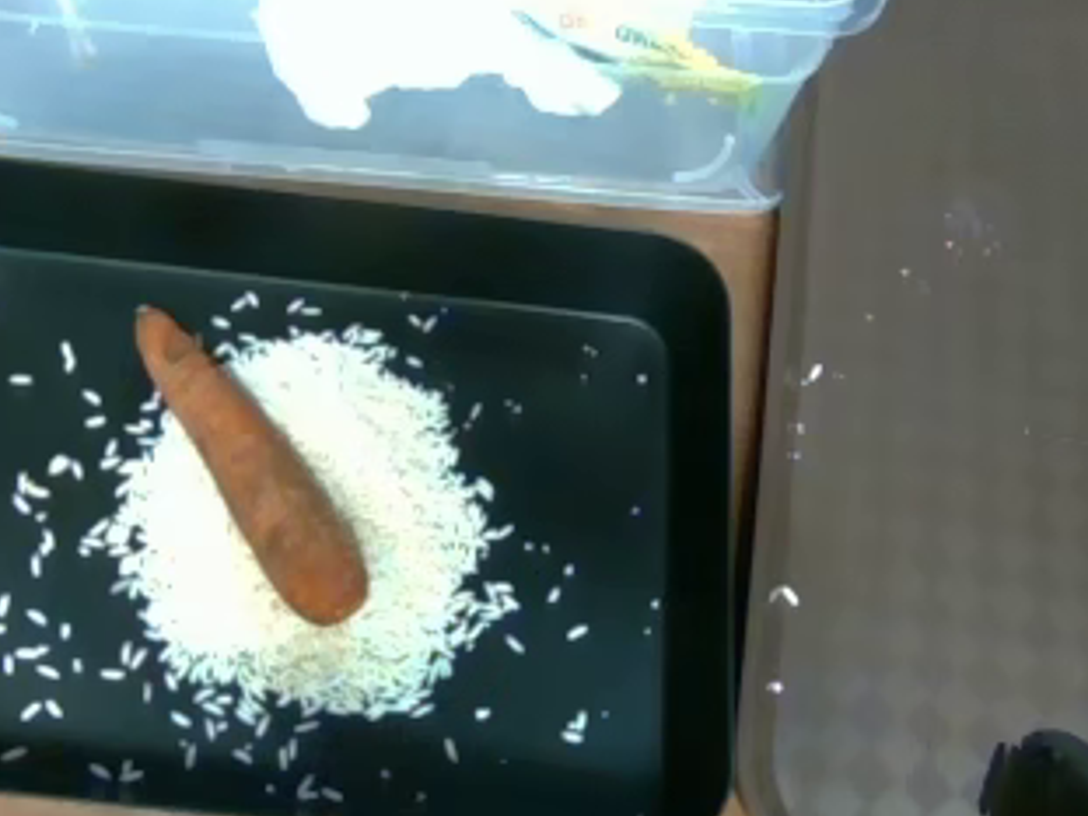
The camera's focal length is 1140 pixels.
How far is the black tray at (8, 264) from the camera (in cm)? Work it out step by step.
Physical size ≈ 19.0 cm
Edge pixels: (203, 807), (266, 194)
Apparent size = sqrt((266 - 203)^2 + (807 - 194)^2) = 616 px
Distance = focal length * physical size / apparent size = 1140 * 19.0 / 616 = 35.2 cm
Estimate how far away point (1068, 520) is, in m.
0.37
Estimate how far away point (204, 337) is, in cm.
37.9
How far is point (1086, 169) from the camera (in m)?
0.43
